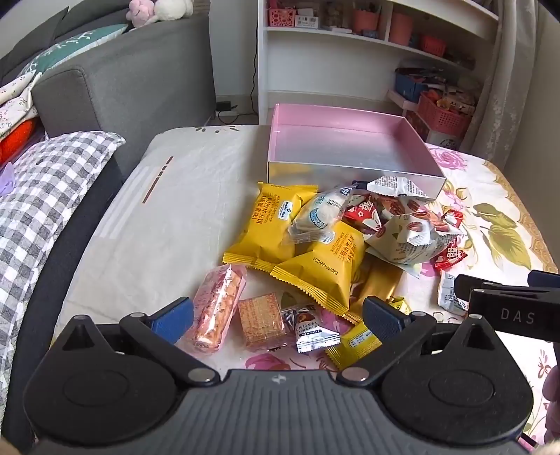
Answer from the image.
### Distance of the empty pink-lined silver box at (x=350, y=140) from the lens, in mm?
Approximately 430 millimetres

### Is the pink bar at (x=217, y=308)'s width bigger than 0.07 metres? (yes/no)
No

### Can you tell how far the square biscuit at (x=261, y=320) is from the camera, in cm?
Approximately 21.5 centimetres

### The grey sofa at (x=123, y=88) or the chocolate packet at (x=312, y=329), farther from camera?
The grey sofa

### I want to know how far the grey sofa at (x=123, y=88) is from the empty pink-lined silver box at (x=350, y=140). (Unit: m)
Approximately 0.474 metres

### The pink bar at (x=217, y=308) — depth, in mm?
Approximately 207 millimetres

